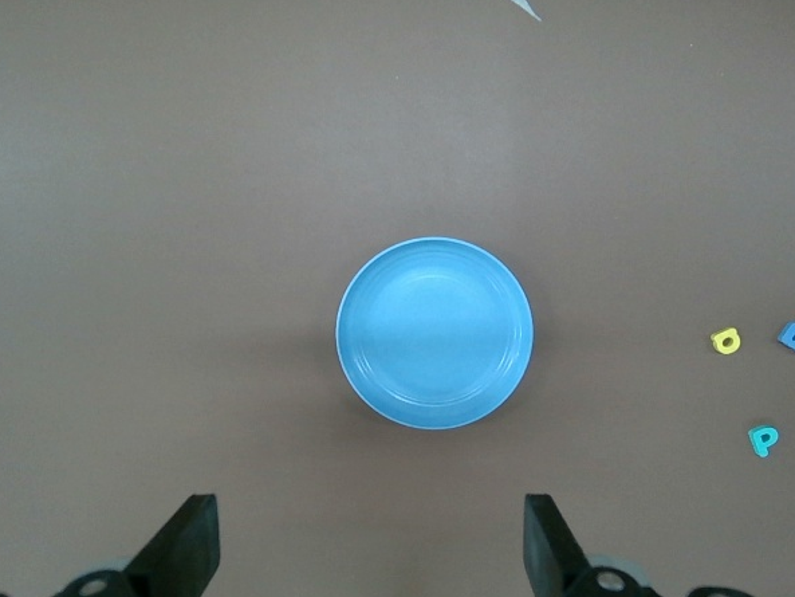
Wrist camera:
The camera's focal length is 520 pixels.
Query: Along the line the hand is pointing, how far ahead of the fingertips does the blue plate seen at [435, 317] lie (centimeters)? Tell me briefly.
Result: The blue plate seen at [435, 317]: 37.6cm.
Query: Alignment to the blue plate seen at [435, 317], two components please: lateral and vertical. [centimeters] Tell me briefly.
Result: Approximately 4.0cm to the right and 2.1cm up.
